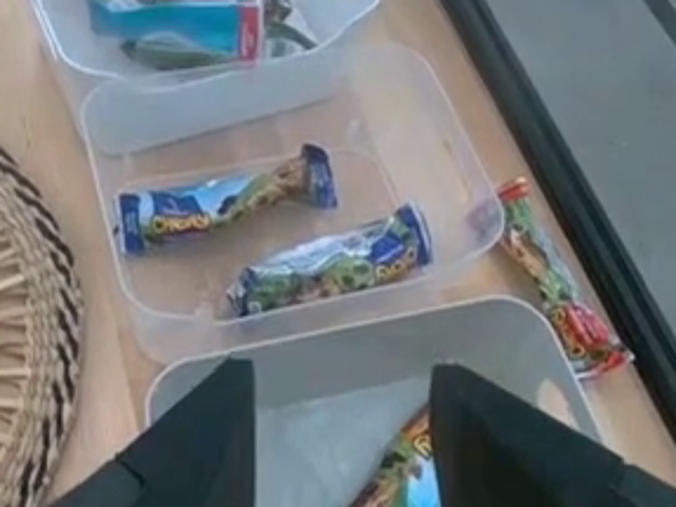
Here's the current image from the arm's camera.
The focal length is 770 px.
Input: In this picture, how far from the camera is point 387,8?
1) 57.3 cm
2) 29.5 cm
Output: 1) 57.3 cm
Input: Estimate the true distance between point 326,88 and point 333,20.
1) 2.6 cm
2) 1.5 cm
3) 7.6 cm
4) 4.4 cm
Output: 4) 4.4 cm
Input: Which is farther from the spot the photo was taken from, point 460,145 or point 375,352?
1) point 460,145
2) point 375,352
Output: 1) point 460,145
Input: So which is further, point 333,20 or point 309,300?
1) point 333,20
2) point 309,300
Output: 1) point 333,20
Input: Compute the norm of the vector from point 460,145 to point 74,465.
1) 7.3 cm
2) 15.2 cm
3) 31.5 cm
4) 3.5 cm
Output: 3) 31.5 cm
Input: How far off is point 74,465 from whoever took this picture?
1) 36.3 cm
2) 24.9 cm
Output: 1) 36.3 cm
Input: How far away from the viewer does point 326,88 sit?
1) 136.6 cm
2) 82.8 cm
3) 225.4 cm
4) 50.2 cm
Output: 4) 50.2 cm
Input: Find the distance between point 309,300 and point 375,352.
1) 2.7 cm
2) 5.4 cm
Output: 2) 5.4 cm
